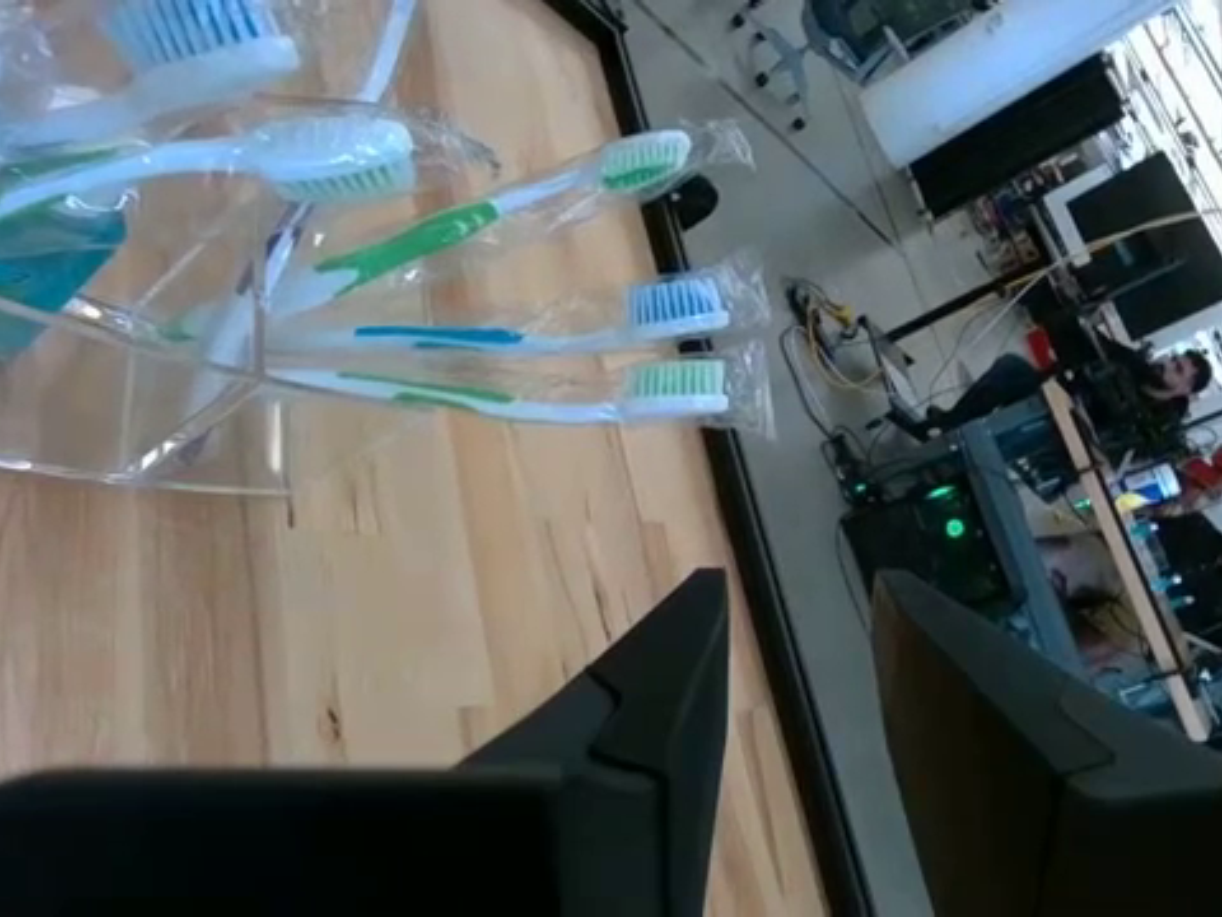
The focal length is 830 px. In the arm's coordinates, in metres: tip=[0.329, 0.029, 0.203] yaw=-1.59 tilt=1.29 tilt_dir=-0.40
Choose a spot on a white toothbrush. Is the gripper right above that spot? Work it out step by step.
White toothbrush: at (329, 156)
Spot straight below the gripper: (73, 889)
Error right in the picture ≈ -0.067 m (as if seen from straight overhead; perspective puts the point's pixel right of the landing spot)
Error up in the picture ≈ 0.086 m
Picture right, in the arm's axes = (cos(yaw), sin(yaw)) = (cos(-1.59), sin(-1.59)) = (-0.019, -1.000)
Picture up, in the arm's axes = (-sin(yaw), cos(yaw)) = (1.000, -0.019)
Move = error right · picture right + error up · picture up = -0.067 · (-0.019, -1.000) + 0.086 · (1.000, -0.019) = (0.087, 0.065) m
Target = tip + move = (0.329, 0.029) + (0.087, 0.065) = (0.416, 0.094) m
Length of the move = √(0.087² + 0.065²) = 0.109 m
Lined up (within 0.02 m)? 0.109 ≥ 0.02, so no
